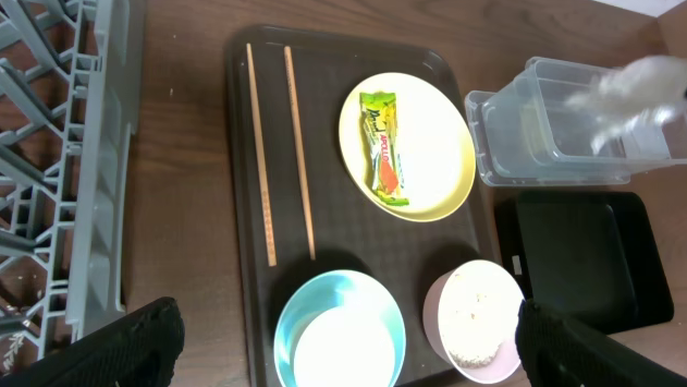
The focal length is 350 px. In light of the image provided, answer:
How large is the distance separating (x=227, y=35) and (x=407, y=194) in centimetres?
27.1

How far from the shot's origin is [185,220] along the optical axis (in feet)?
1.06

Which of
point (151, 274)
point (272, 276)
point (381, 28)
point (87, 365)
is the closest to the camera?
point (87, 365)

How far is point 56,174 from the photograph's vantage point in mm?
290

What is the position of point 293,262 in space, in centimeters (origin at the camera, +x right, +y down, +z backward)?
(-4.9, 6.7, -34.8)

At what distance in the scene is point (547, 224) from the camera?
50.4cm

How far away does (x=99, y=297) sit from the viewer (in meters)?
0.23

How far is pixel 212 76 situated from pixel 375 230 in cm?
23.8

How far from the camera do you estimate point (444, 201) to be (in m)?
0.43

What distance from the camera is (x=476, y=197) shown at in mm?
456

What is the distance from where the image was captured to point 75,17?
32.9 cm

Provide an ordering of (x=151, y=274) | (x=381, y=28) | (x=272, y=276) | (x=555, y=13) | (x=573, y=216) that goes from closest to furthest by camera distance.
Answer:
(x=151, y=274) → (x=272, y=276) → (x=381, y=28) → (x=573, y=216) → (x=555, y=13)

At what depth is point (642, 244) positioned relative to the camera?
0.55 metres

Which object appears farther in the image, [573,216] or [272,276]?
[573,216]

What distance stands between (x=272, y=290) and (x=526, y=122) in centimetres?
34.9

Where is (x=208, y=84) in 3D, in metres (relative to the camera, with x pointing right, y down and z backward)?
(-0.140, -0.113, -0.367)

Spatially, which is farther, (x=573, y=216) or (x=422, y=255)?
(x=573, y=216)

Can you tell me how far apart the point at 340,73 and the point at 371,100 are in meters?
0.05

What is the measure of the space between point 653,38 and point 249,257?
96.6 centimetres

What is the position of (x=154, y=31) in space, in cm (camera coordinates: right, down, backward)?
(-19.5, -16.7, -36.2)

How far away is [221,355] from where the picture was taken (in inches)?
12.05

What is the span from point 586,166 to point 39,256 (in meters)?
0.57

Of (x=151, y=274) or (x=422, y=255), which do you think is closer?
(x=151, y=274)
